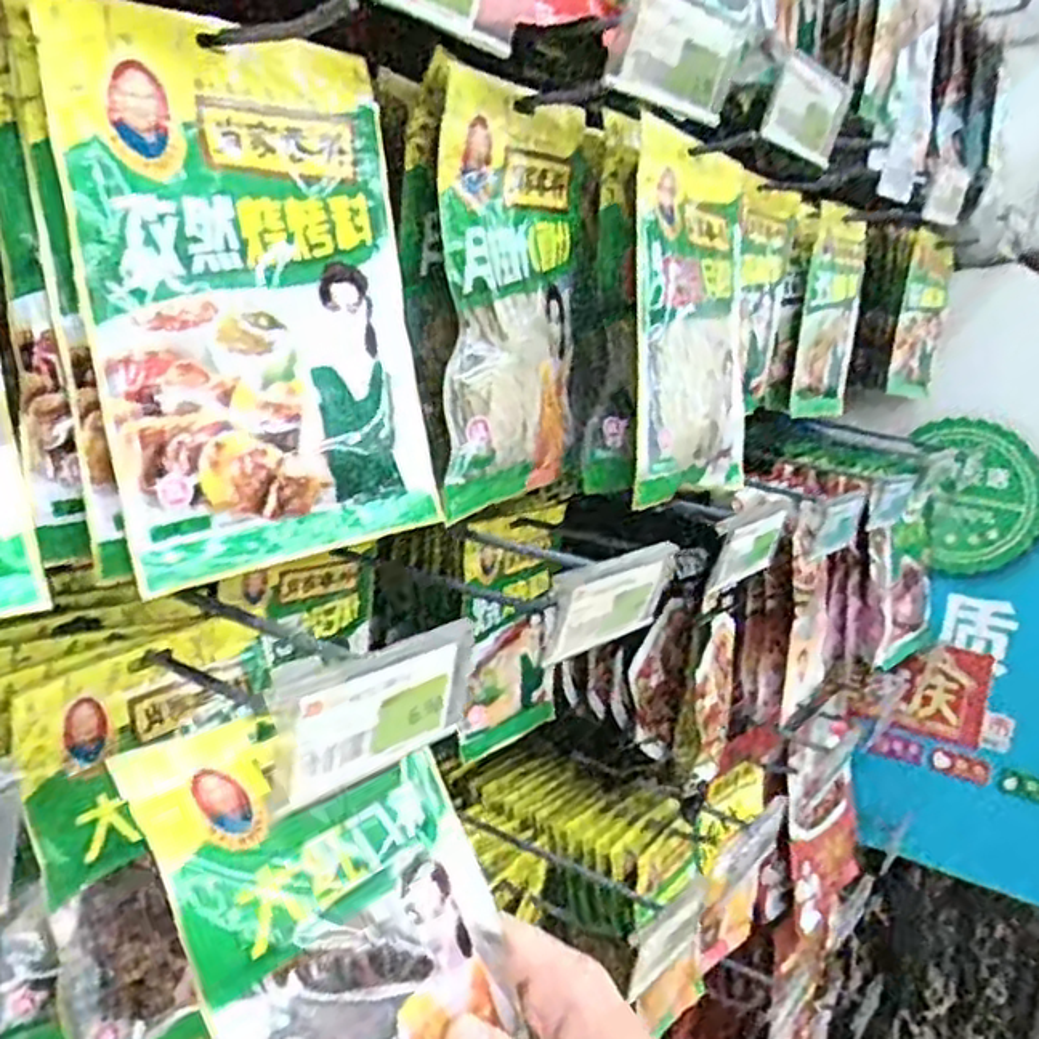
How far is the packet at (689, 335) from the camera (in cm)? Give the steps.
Edge pixels: (667, 122), (665, 502)
Physical size ~ 23.8 cm
Apparent size = sqrt((667 - 665)**2 + (502 - 122)**2) = 380 px
Focal length ~ 1000 px
Depth = focal length * physical size / apparent size = 1000 * 23.8 / 380 = 62.6 cm
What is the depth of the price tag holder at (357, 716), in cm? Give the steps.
Edge pixels: (272, 740), (467, 690)
Physical size ~ 7.4 cm
Apparent size = sqrt((467 - 272)**2 + (740 - 690)**2) = 201 px
Depth = focal length * physical size / apparent size = 1000 * 7.4 / 201 = 36.8 cm
